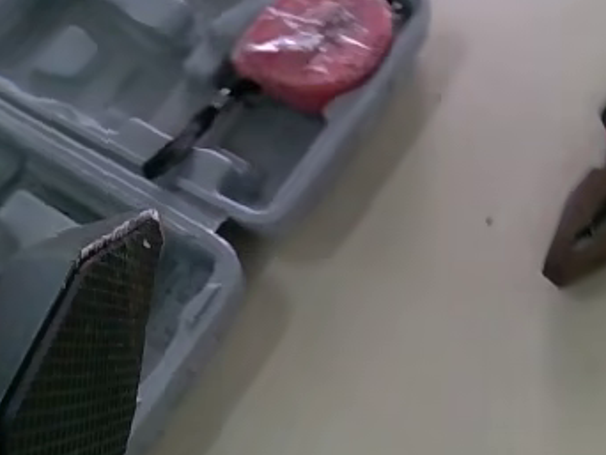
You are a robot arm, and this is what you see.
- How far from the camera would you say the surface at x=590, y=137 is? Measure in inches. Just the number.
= 9.3
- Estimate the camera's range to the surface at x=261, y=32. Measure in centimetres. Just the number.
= 27.2
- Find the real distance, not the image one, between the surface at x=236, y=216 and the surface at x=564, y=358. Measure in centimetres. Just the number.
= 11.7
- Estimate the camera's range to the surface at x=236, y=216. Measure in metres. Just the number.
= 0.246
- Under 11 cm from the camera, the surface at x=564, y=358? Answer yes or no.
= No.
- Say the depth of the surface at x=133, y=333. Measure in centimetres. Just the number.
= 9.1
